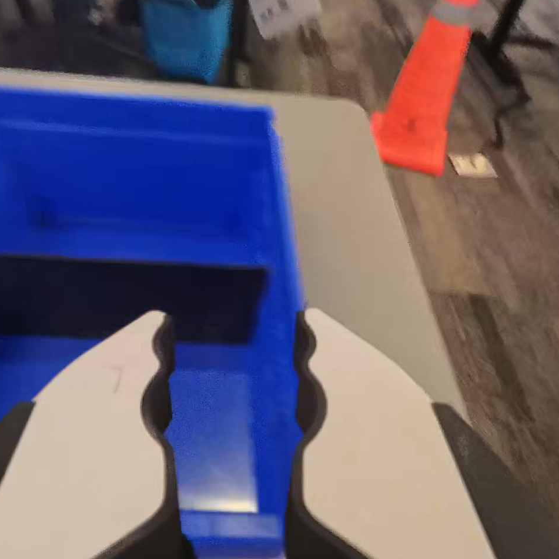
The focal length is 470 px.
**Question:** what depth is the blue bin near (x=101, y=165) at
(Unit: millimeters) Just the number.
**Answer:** 380

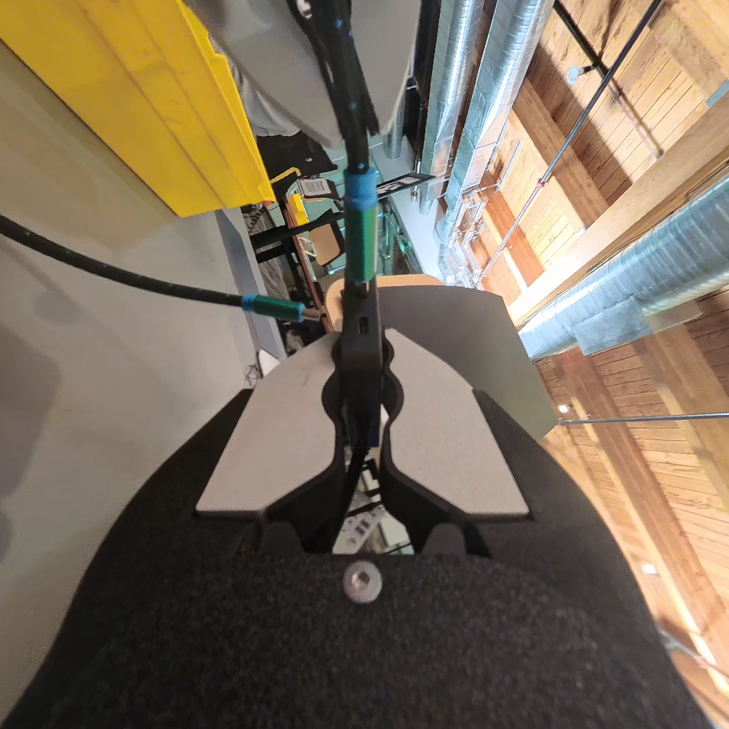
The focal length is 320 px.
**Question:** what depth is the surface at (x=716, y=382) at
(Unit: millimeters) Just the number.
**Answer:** 2576

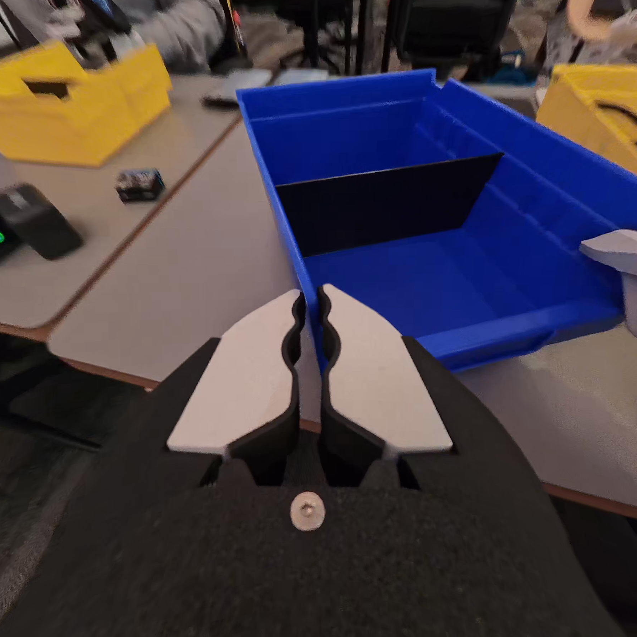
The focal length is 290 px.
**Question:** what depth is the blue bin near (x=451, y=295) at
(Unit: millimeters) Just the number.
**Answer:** 248

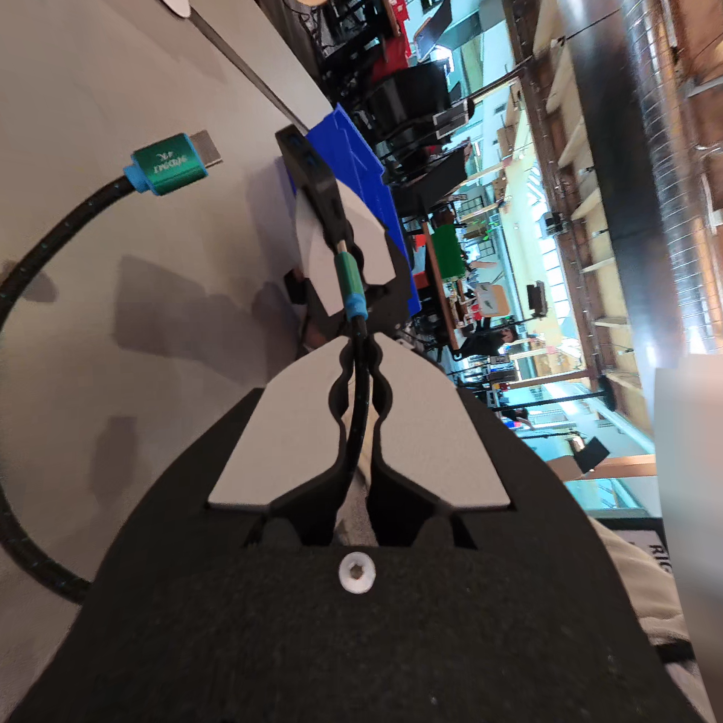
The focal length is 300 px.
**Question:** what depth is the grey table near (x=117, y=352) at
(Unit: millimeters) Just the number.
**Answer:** 188

